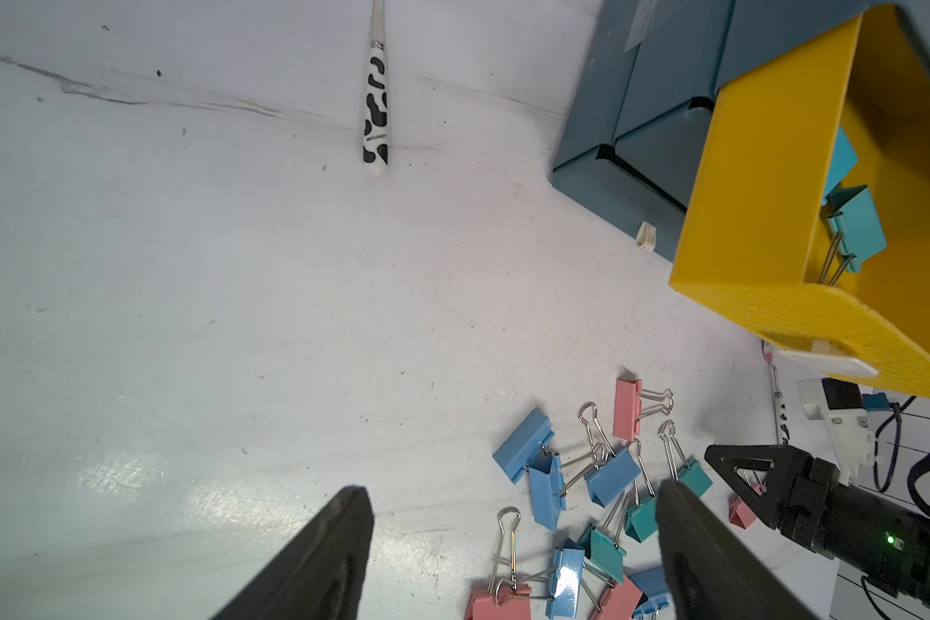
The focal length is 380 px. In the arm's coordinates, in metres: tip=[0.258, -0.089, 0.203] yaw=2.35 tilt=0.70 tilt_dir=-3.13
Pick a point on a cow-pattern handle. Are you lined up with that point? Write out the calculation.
Cow-pattern handle: pixel (377, 138)
Where the gripper would land if lowered vertically: (362, 368)
Gap right in the image ≈ 0.008 m
Gap up in the image ≈ 0.144 m
Image right, in the arm's axes = (cos(yaw), sin(yaw)) = (cos(2.35), sin(2.35)) = (-0.703, 0.711)
Image up, in the arm's axes = (-sin(yaw), cos(yaw)) = (-0.711, -0.703)
Move = gap right × image right + gap up × image up = 0.008 × (-0.703, 0.711) + 0.144 × (-0.711, -0.703) = (-0.108, -0.096) m
Goal = tip + move = (0.258, -0.089) + (-0.108, -0.096) = (0.150, -0.185) m
Length of the move = √((-0.108)² + (-0.096)²) = 0.144 m
Lined up (within 0.02 m)? 0.144 ≥ 0.02, so no
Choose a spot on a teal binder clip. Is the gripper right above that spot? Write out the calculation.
Teal binder clip: pixel (860, 241)
Where the gripper would land if lowered vertically: (362, 368)
Gap right in the image ≈ 0.274 m
Gap up in the image ≈ 0.077 m
Image right, in the arm's axes = (cos(yaw), sin(yaw)) = (cos(2.35), sin(2.35)) = (-0.703, 0.711)
Image up, in the arm's axes = (-sin(yaw), cos(yaw)) = (-0.711, -0.703)
Move = gap right × image right + gap up × image up = 0.274 × (-0.703, 0.711) + 0.077 × (-0.711, -0.703) = (-0.247, 0.141) m
Goal = tip + move = (0.258, -0.089) + (-0.247, 0.141) = (0.011, 0.052) m
Length of the move = √((-0.247)² + 0.141²) = 0.284 m
Lined up (within 0.02 m)? 0.284 ≥ 0.02, so no
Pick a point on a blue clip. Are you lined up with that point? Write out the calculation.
Blue clip: pixel (523, 447)
Where the gripper would land if lowered vertically: (362, 368)
Gap right in the image ≈ 0.118 m
Gap up in the image ≈ -0.067 m
Image right, in the arm's axes = (cos(yaw), sin(yaw)) = (cos(2.35), sin(2.35)) = (-0.703, 0.711)
Image up, in the arm's axes = (-sin(yaw), cos(yaw)) = (-0.711, -0.703)
Move = gap right × image right + gap up × image up = 0.118 × (-0.703, 0.711) + (-0.067) × (-0.711, -0.703) = (-0.035, 0.131) m
Goal = tip + move = (0.258, -0.089) + (-0.035, 0.131) = (0.223, 0.042) m
Length of the move = √((-0.035)² + 0.131²) = 0.136 m
Lined up (within 0.02 m)? 0.136 ≥ 0.02, so no
